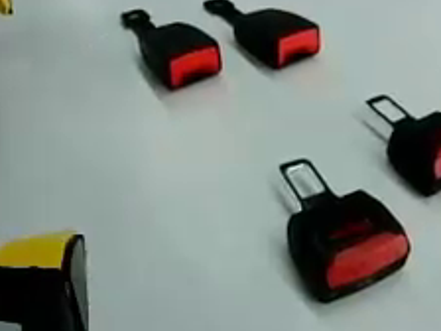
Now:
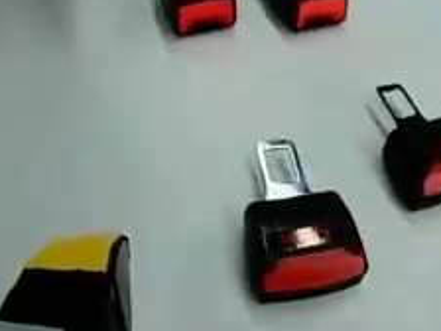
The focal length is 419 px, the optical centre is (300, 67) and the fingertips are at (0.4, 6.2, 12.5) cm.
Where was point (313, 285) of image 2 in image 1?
[368, 272]
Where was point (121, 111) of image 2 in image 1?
[136, 163]
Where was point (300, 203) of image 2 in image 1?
[339, 206]
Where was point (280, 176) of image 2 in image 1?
[305, 190]
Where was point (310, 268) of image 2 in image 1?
[363, 258]
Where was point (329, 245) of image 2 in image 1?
[375, 233]
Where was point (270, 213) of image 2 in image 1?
[316, 219]
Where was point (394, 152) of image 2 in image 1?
[397, 151]
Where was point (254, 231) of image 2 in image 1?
[303, 239]
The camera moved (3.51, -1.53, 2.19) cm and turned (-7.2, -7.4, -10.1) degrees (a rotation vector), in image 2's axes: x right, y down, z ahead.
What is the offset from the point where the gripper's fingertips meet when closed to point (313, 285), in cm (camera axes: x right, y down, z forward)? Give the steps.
Match in image 1: (368, 272)
Lens distortion: large, but it has little effect on this depth
Corrected for the turn = (368, 272) rotated by (7.2, 7.4, 10.1) degrees = (388, 227)
Parallax in x = 388 − 313 = 75 px
Pixels from centre = 388 − 300 = 88 px
Depth = (focal length × move right − pixels from centre × move ahead) ÷ parallax = (419 × 3.51 − 88 × 2.19) ÷ 75 = (1470.69 − 192.72) ÷ 75 = 1277.97 ÷ 75 = 17.0 cm
Right of the camera ≈ 0.6 cm
Down from the camera ≈ 9.8 cm
Offset = (right, down, depth) − fingertips = (0.6, 9.8, 17.0) − (0.4, 6.2, 12.5) = (0.2, 3.6, 4.5) cm
Between the fingers? no
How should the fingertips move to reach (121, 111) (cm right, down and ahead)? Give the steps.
Match in image 1: (136, 163)
Lens distortion: large, but it has little effect on this depth
Corrected for the turn = (136, 163) rotated by (7.2, 7.4, 10.1) degrees = (189, 83)
Parallax in x = 189 − 121 = 68 px
Pixels from centre = 189 − 300 = -111 px
Depth = (focal length × move right − pixels from centre × move ahead) ÷ parallax = (419 × 3.51 − (-111) × 2.19) ÷ 68 = (1470.69 − (-243.09)) ÷ 68 = 1713.78 ÷ 68 = 25.2 cm
Right of the camera ≈ -11.5 cm
Down from the camera ≈ 2.8 cm
Offset = (right, down, depth) − fingertips = (-11.5, 2.8, 25.2) − (0.4, 6.2, 12.5) = (-11.9, -3.4, 12.7) cm
Between the fingers? no
